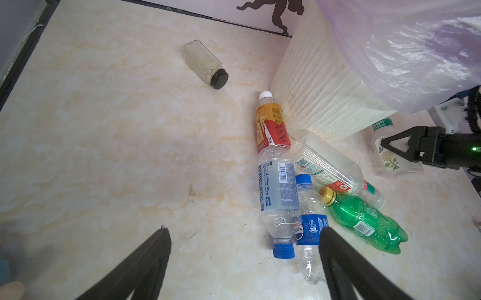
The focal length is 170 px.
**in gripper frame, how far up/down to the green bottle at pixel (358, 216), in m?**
down by 0.145 meters

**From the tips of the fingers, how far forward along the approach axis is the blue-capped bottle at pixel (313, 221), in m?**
0.122 meters

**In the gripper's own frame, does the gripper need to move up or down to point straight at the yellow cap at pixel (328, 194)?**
down

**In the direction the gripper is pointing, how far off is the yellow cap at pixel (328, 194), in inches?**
6.6 inches

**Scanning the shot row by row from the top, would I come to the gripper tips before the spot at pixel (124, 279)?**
yes

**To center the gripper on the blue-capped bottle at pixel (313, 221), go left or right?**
right

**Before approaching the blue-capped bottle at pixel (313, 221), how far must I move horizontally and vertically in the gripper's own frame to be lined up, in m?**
right by 0.111 meters, down by 0.131 meters

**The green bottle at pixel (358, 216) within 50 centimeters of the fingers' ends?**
yes

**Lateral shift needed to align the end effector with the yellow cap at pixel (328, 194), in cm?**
right by 15.4 centimeters

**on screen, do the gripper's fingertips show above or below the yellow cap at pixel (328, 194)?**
below

